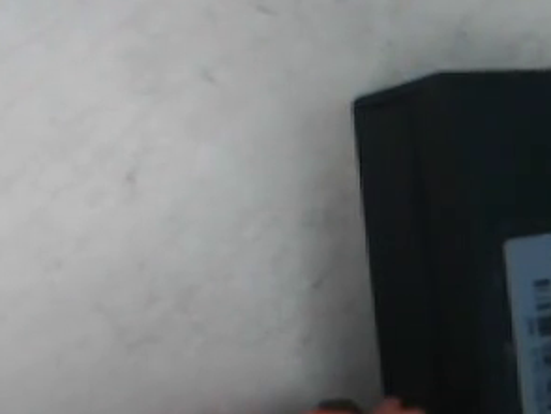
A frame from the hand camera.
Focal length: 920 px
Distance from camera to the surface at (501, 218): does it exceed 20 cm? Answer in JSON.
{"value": false}
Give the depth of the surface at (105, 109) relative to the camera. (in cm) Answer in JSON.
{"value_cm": 11.9}
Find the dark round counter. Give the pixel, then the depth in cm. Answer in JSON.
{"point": null, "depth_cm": null}
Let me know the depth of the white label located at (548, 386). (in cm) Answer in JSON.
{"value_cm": 11.6}
